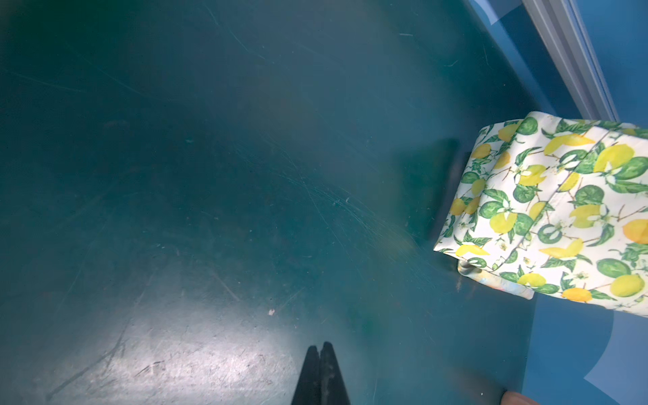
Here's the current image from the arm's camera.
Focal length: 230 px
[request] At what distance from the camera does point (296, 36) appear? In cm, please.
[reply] 20.6 centimeters
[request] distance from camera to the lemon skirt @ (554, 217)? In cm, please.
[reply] 24.9 centimeters
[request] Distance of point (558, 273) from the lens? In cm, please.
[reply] 25.0 centimeters
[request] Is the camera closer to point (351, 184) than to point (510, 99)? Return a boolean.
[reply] true
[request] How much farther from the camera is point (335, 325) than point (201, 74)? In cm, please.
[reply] 7.0 centimeters
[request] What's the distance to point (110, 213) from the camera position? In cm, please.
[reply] 15.1 centimeters
